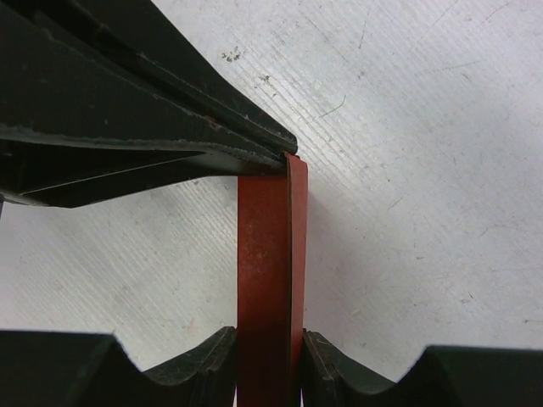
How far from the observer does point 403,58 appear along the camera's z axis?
0.189m

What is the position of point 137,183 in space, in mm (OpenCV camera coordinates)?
(-44, -6, 112)

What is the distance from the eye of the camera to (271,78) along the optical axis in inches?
7.79

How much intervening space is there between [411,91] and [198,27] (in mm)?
132

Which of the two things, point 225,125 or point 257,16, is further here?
point 257,16

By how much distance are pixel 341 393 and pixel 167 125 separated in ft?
0.226

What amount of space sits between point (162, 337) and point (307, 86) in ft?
0.598

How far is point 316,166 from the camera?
198 mm

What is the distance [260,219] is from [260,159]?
0.024m

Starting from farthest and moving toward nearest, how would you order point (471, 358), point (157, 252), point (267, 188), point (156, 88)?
point (157, 252) → point (267, 188) → point (156, 88) → point (471, 358)

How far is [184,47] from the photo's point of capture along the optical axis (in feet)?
0.254

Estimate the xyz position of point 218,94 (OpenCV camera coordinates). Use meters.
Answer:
(-0.013, -0.028, 0.085)

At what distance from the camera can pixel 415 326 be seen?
0.197m

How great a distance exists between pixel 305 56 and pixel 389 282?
142 millimetres

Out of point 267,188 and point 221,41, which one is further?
point 221,41

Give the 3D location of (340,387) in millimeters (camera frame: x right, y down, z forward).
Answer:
(15, 40, 72)

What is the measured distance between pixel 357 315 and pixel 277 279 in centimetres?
10.8

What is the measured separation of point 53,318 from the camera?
0.739 ft

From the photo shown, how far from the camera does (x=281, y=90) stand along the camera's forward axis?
198mm

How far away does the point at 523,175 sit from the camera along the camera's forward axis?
18.5 centimetres

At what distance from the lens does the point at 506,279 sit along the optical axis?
19.0 cm

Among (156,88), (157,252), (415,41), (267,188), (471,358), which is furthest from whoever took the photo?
(157,252)

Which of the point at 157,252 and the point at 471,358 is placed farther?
the point at 157,252
